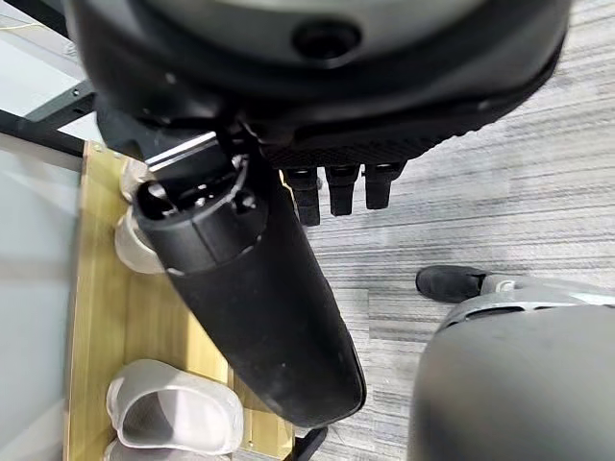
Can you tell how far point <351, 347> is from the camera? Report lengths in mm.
Maybe 99 millimetres.

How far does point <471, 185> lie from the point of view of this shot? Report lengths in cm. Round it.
Close to 57 centimetres.

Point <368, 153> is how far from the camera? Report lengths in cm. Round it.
It's roughly 7 centimetres from the lens.

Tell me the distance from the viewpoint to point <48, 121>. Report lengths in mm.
Roughly 392 millimetres from the viewpoint.

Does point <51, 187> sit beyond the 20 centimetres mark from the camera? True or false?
true

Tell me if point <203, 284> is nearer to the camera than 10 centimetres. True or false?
true

